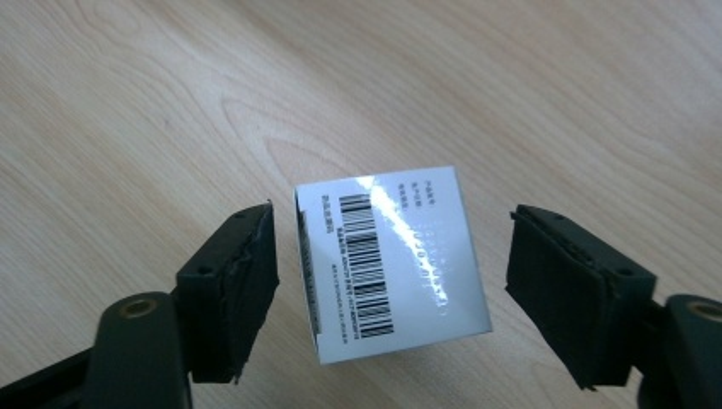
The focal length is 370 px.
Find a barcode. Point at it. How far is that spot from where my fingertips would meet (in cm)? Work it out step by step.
Where the fingertips would meet: pixel (389, 225), depth: about 11.2 cm
Barcode: pixel (356, 213), depth: about 10.8 cm
Ahead = object depth - fingertip depth = 10.8 - 11.2 = -0.4 cm
Right of the fingertips: about -1.0 cm
Down from the fingertips: about -0.4 cm
Distance = sqrt(ahead^2 + right^2 + down^2) = sqrt((-0.4)^2 + (-1.0)^2 + (-0.4)^2) = 1.1 cm
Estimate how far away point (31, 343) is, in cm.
13.7
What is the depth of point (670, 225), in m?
0.175
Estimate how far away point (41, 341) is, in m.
0.137
